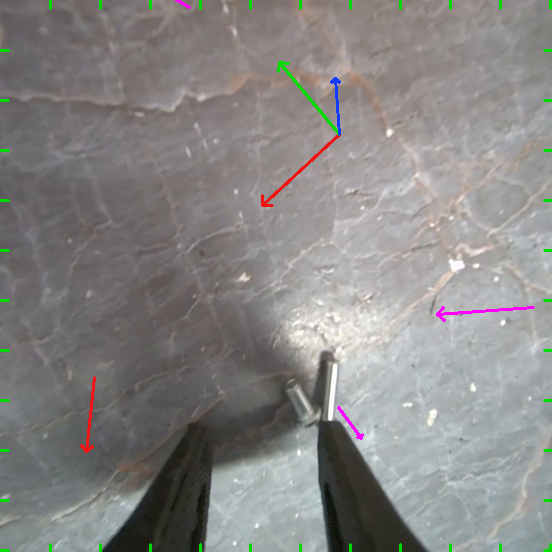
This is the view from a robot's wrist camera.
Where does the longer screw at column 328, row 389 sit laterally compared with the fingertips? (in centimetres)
right 2.3
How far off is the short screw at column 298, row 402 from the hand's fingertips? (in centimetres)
1.7
